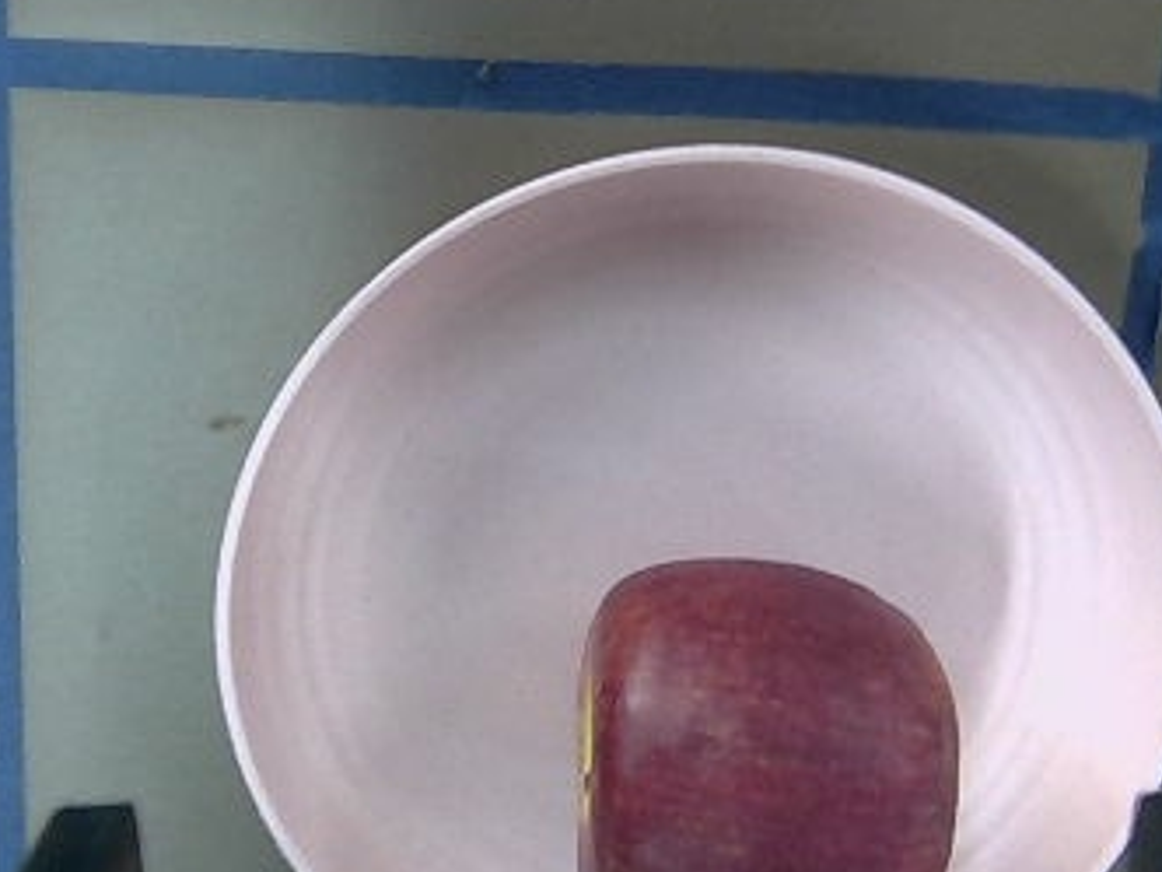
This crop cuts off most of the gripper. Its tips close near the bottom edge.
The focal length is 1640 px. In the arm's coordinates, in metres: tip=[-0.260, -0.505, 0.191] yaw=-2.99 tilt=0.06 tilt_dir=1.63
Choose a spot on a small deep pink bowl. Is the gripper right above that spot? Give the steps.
Small deep pink bowl: at (666, 355)
Spot straight below the gripper: (592, 393)
Gap right in the image ~ 0.015 m
Gap up in the image ~ 0.008 m
Image right, in the arm's axes = (cos(yaw), sin(yaw)) = (cos(-2.99), sin(-2.99)) = (-0.989, -0.151)
Image up, in the arm's axes = (-sin(yaw), cos(yaw)) = (0.151, -0.989)
Move = gap right * image right + gap up * image up = 0.015 * (-0.989, -0.151) + 0.008 * (0.151, -0.989) = (-0.014, -0.010) m
Goal = tip + move = (-0.260, -0.505) + (-0.014, -0.010) = (-0.274, -0.515) m
Length of the move = sqrt((-0.014)**2 + (-0.010)**2) = 0.017 m
Lined up (within 0.02 m)? 0.017 < 0.02, so yes
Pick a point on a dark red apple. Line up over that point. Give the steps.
Dark red apple: at (768, 821)
Spot straight below the gripper: (592, 393)
Gap right in the image ~ 0.029 m
Gap up in the image ~ -0.058 m
Image right, in the arm's axes = (cos(yaw), sin(yaw)) = (cos(-2.99), sin(-2.99)) = (-0.989, -0.151)
Image up, in the arm's axes = (-sin(yaw), cos(yaw)) = (0.151, -0.989)
Move = gap right * image right + gap up * image up = 0.029 * (-0.989, -0.151) + (-0.058) * (0.151, -0.989) = (-0.037, 0.053) m
Goal = tip + move = (-0.260, -0.505) + (-0.037, 0.053) = (-0.297, -0.452) m
Length of the move = sqrt((-0.037)**2 + 0.053**2) = 0.065 m
Lined up before the move (within 0.02 m)? 0.065 >= 0.02, so no
